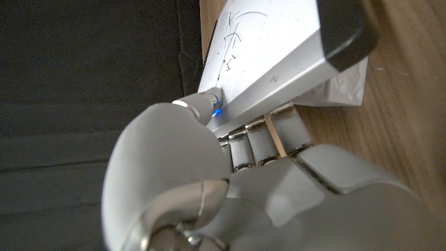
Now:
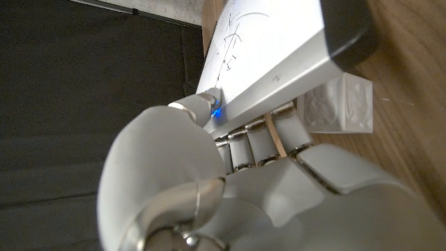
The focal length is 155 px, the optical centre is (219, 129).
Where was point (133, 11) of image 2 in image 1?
out of view
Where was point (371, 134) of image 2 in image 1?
[359, 107]
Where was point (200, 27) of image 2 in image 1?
out of view
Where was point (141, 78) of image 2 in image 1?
[134, 46]
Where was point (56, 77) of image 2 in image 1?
[43, 42]
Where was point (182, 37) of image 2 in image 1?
[178, 0]
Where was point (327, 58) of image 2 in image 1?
moved
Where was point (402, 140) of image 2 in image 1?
[389, 113]
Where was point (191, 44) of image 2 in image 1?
[188, 10]
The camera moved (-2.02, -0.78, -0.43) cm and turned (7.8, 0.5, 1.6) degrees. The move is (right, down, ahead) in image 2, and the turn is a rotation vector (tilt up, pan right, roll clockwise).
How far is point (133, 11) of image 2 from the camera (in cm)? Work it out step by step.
Same point in image 1: out of view, so can't triangulate
Estimated depth ≈ 75.2 cm
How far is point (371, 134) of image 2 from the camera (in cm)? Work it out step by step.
Same point in image 1: (359, 107)
Lens distortion: small
With the camera's turn undone = (359, 107) rotated by (-7.8, -0.5, -1.6) degrees = (355, 125)
Shift in x = 355 - 371 = -16 px
Pixels from centre = 355 - 219 = 136 px
Depth = (focal length * move right - pixels from centre * move ahead) / shift = (155 * (-2.02) - 136 * (-0.43)) / (-16) = (-313.1 - (-58.48)) / (-16) = -254.62 / (-16) = 15.9 cm
